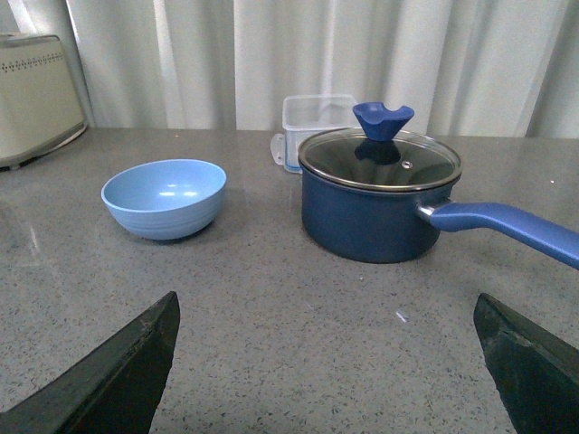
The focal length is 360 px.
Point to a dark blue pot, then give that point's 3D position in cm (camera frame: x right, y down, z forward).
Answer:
(371, 222), at (7.6, 0.1, 33.7)

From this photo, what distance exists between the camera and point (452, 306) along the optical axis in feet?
1.03

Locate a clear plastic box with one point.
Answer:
(316, 113)

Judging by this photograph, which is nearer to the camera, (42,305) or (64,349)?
(64,349)

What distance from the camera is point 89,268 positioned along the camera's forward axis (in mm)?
361

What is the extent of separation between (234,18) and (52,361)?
0.61 m

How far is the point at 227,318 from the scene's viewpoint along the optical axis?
30.2 centimetres

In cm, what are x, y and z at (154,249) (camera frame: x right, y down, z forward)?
(-14.7, 3.0, 38.9)

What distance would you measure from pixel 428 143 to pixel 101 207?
0.41 metres

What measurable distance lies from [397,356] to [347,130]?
0.28m

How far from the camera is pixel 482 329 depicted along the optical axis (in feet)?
0.32

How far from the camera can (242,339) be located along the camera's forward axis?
0.930 ft

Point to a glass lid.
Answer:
(381,157)

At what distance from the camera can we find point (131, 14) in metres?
0.67

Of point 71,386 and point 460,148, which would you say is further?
point 460,148

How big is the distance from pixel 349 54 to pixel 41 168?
57.1 cm

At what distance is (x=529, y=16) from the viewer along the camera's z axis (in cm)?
61.6

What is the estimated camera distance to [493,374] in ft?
0.30

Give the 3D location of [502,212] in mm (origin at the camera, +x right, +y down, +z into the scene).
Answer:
(158, -6, 265)

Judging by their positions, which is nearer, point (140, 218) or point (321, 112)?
point (140, 218)
